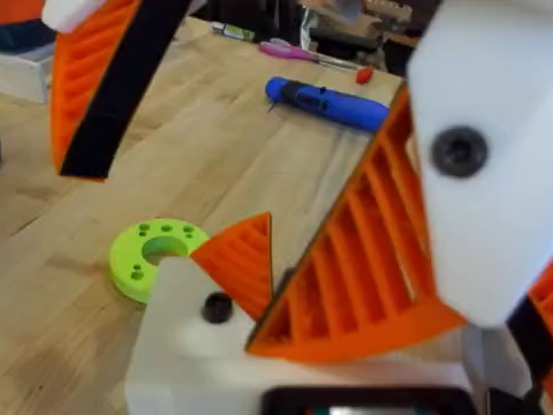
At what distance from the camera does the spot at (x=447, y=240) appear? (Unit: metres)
0.096 metres.
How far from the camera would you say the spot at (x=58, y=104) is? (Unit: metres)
0.176 metres.
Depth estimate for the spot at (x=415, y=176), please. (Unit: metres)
0.110 metres.
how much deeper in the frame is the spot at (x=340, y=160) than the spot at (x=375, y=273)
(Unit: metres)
0.462 metres.
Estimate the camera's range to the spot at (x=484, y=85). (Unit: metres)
0.093 metres.
